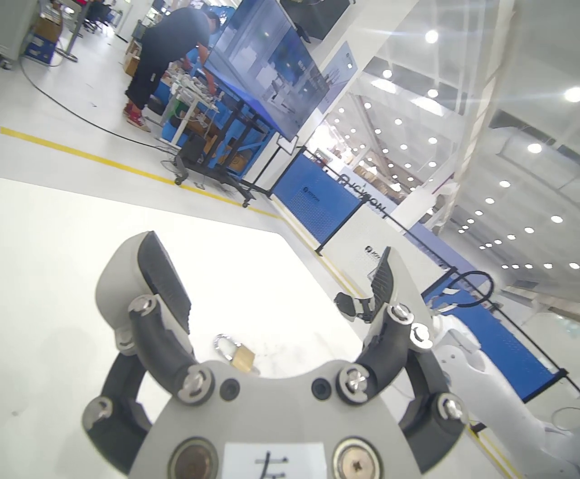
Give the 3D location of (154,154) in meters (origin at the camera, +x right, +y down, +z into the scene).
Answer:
(-1.405, -0.937, 2.335)

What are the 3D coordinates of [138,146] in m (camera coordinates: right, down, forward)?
(-1.525, -0.999, 2.243)

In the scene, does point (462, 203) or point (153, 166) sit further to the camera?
point (462, 203)

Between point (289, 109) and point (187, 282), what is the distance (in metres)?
2.520

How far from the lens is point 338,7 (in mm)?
2334

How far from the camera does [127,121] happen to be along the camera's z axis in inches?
98.91

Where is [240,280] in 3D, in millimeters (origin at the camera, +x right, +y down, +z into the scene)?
(-97, 96, 516)

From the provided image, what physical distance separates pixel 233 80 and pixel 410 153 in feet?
17.445

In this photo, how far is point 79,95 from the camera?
86.15 inches

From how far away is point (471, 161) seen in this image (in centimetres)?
478.0

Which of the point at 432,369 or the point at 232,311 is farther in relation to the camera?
the point at 232,311

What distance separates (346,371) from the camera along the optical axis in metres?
0.062

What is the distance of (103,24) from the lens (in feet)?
14.923

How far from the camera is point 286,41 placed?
183.9 cm

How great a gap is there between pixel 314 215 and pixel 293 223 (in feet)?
1.289

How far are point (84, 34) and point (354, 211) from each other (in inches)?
255.84

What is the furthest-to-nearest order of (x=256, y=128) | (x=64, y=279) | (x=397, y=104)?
(x=397, y=104)
(x=256, y=128)
(x=64, y=279)

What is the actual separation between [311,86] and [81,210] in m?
2.631

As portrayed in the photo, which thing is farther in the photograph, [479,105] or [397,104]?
[397,104]

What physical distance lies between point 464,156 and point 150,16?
25.260 feet

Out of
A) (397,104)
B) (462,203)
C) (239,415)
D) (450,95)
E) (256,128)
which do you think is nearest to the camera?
(239,415)

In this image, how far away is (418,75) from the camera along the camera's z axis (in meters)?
4.114

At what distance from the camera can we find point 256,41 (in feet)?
5.734
